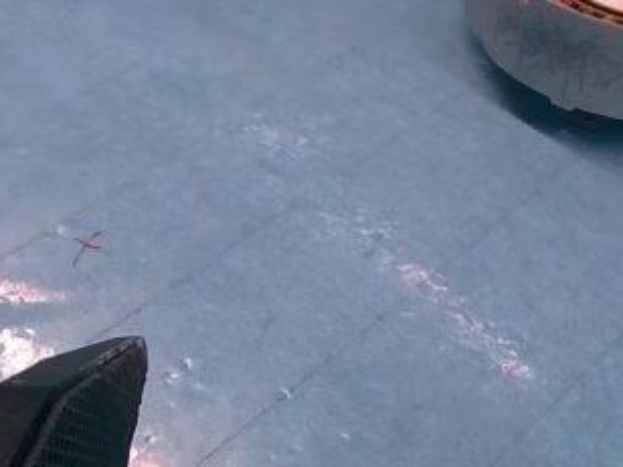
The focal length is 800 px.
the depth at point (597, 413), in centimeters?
around 17.0 centimeters
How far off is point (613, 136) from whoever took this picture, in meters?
around 0.225 meters
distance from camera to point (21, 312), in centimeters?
around 18.5 centimeters
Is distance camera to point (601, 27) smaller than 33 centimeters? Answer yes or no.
yes
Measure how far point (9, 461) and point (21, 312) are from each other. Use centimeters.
around 12.4 centimeters
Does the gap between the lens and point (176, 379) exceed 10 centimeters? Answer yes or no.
yes
